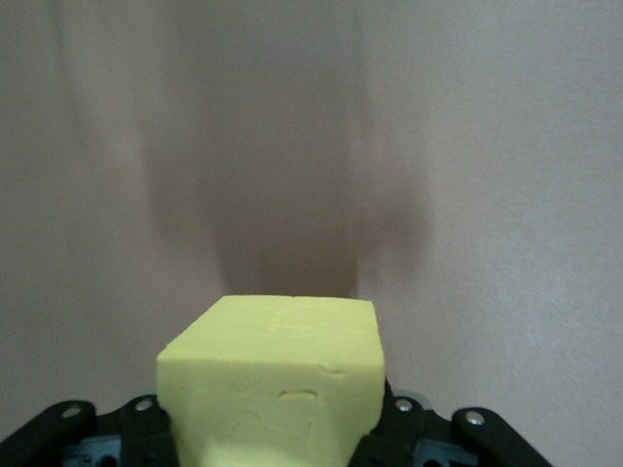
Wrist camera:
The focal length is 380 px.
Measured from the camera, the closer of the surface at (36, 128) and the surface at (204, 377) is the surface at (204, 377).
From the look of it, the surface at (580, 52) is 147 mm from the camera.
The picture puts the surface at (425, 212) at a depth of 177 mm.
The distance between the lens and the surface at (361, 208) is 185 mm.
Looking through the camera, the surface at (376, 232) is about 185 mm away.
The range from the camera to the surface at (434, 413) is 108 mm.
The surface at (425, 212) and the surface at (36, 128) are 237 mm apart.
